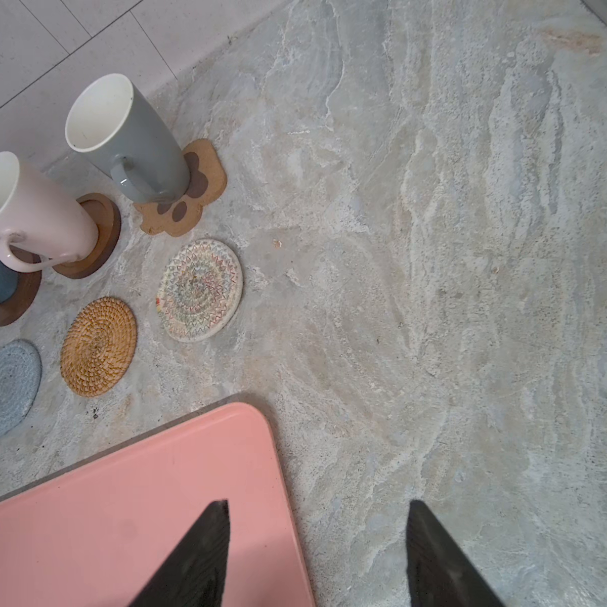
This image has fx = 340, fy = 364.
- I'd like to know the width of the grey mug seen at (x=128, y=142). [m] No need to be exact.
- 0.07 metres
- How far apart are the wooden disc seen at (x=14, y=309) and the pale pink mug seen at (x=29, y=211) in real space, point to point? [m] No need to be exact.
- 0.17 metres
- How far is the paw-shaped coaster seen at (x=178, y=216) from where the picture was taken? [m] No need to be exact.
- 0.40 metres
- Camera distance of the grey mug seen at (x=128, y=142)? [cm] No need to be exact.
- 31 centimetres
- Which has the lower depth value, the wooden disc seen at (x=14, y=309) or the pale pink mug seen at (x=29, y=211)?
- the pale pink mug
